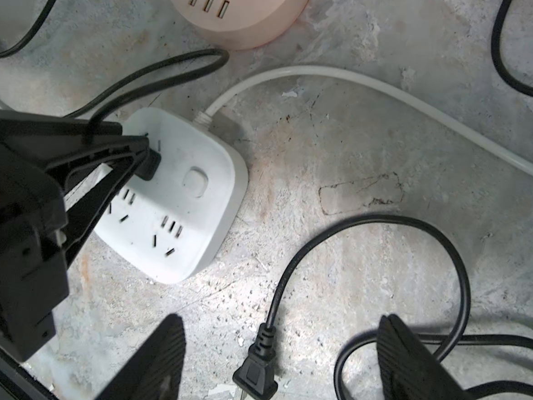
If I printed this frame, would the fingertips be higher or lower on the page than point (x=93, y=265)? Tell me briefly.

In the frame, the fingertips appear lower than point (x=93, y=265).

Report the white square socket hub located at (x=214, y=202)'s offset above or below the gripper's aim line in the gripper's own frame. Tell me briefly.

Shift 2.5 cm down.

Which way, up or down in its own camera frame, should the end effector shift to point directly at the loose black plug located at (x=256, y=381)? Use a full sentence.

To be aimed dead at the loose black plug located at (x=256, y=381), I should move in my camera view down.

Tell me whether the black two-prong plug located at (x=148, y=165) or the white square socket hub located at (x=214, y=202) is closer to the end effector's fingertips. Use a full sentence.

Of the black two-prong plug located at (x=148, y=165) and the white square socket hub, the manipulator's fingertips sit nearer to the white square socket hub.

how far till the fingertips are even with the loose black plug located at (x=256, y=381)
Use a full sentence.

Projected onto the approach axis, the distance from the fingertips to the loose black plug located at (x=256, y=381) comes to 5.5 cm.

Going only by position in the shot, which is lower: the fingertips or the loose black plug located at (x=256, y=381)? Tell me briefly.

In the shot, the loose black plug located at (x=256, y=381) appears lower than the fingertips.

